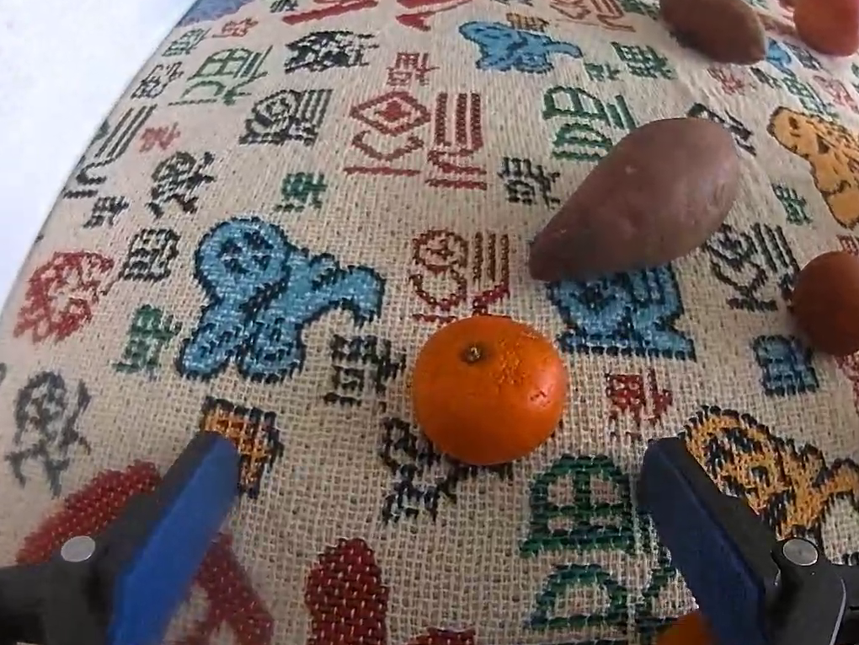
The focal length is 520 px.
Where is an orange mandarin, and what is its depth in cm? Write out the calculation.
Pixel: (490, 389)
Edge pixels: (412, 408), (567, 371)
Apparent span = √((567 − 412)² + (408 − 371)²) = 159 px
True span ≈ 3.3 cm
Depth = focal length × true span ÷ apparent span = 520 × 3.3 ÷ 159 = 10.8 cm
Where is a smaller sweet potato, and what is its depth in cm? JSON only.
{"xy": [713, 25], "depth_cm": 22.9}
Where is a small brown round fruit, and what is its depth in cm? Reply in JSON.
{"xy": [837, 301], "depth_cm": 11.7}
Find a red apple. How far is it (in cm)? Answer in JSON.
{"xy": [829, 13], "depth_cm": 25.3}
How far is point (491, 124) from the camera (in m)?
0.19
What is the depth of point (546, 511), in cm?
10.8
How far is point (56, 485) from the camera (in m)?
0.10
